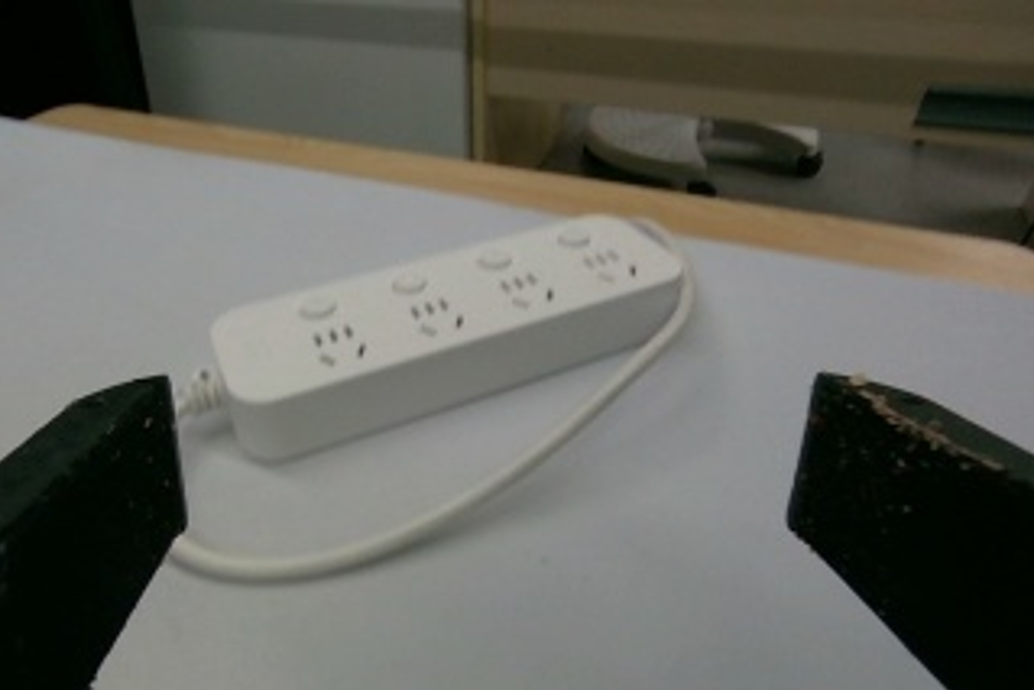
[request] Estimate the physical length of the power strip seen at (354, 354) from the picture. Answer in centimeters.
[reply] 19.9
[request] Checking: how far is the power strip seen at (354, 354) from my camera right now, in centimeters?
[reply] 27.6
